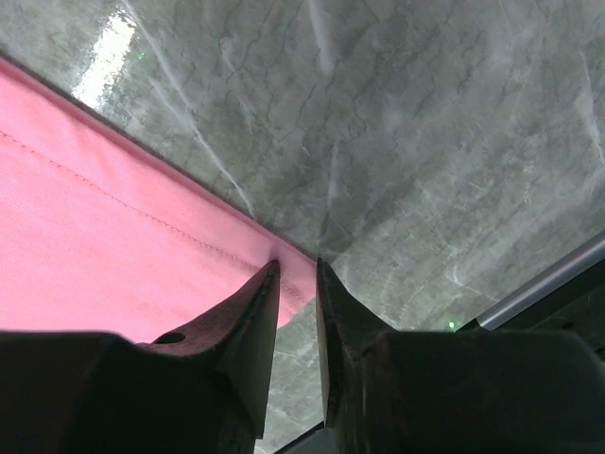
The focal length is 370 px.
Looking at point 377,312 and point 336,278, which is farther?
point 377,312

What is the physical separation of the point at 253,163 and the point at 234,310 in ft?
0.167

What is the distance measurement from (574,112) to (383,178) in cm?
6.8

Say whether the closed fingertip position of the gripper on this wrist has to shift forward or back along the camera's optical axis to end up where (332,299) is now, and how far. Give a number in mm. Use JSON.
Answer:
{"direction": "back", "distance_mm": 46}

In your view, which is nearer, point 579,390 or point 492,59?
point 579,390

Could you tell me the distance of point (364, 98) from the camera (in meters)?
0.114

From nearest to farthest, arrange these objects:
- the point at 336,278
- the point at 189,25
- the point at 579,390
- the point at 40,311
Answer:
the point at 579,390 < the point at 189,25 < the point at 336,278 < the point at 40,311

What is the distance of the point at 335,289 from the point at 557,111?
0.316 feet

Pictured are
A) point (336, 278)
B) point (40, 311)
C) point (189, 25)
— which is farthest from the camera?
point (40, 311)

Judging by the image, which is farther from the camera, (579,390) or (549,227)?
(549,227)

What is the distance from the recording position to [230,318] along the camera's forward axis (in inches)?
3.51

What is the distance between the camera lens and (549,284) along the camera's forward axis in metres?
0.177

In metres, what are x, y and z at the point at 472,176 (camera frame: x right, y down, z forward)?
(0.060, -0.018, 0.136)

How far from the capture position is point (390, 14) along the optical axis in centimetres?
10.1

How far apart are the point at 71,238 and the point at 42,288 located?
0.098ft

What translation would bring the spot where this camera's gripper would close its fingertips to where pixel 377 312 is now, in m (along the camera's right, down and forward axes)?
(0.037, 0.023, 0.027)

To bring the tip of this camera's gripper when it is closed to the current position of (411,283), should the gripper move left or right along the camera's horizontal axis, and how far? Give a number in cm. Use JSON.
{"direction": "right", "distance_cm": 5.1}

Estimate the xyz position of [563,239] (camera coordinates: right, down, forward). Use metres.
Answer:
(0.112, 0.006, 0.162)

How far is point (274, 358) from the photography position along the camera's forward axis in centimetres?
18.9

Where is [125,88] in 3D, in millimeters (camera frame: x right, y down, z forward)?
(-53, -39, 105)

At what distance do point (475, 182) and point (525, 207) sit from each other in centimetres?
2.8

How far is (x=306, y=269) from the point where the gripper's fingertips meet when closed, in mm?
7

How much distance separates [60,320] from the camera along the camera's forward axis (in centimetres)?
15.6

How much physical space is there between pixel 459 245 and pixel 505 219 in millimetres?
20

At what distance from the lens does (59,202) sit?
12.3cm

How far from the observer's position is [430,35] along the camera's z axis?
0.347 feet

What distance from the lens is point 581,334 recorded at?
18.9 cm
